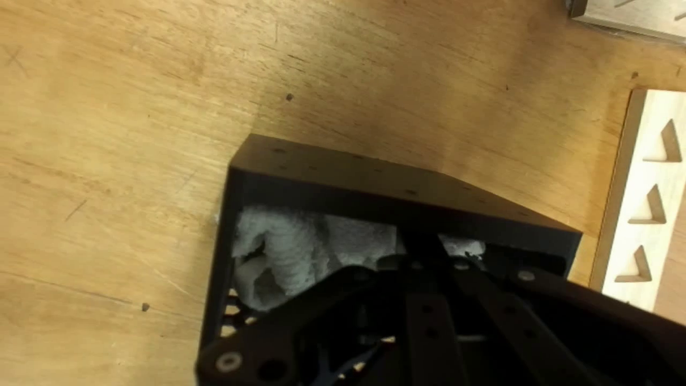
- For the log: distance between point (19, 41) and point (204, 204)?
Options: 0.065 meters | 0.032 meters | 0.016 meters | 0.133 meters
- 0.133 meters
- Guess how far point (450, 225) is from the lens.
Options: 0.070 meters | 0.035 meters | 0.276 meters | 0.139 meters
- 0.139 meters
- is point (465, 136) nearer to camera compared to point (634, 315)
Options: No | Yes
- No
- Which one is closer to the lens, point (204, 204) or point (654, 290), in this image?
Options: point (654, 290) | point (204, 204)
- point (204, 204)
- Point (19, 41) is how far from the camera?
Options: 0.431 meters | 0.217 meters | 0.306 meters
- 0.217 meters
